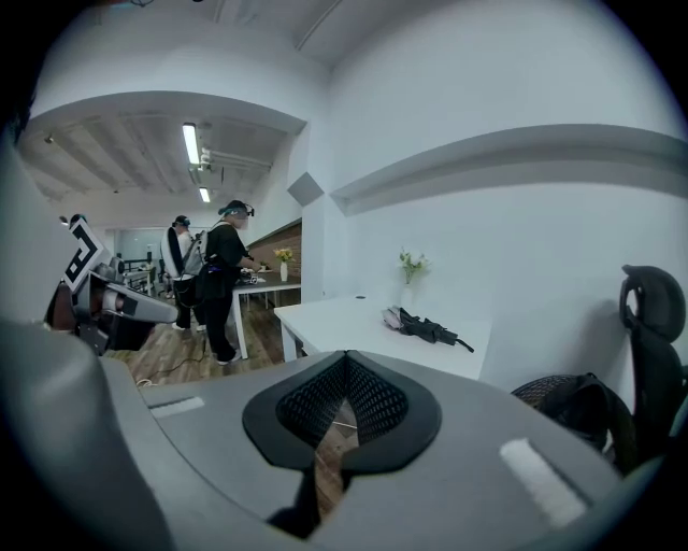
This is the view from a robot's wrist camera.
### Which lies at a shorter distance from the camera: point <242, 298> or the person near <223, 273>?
The person near <223, 273>

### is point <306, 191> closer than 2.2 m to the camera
Yes

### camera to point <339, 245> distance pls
121.7 cm

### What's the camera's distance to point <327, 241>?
115.7 cm

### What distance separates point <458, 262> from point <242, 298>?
394.4 cm

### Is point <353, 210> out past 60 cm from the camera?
Yes

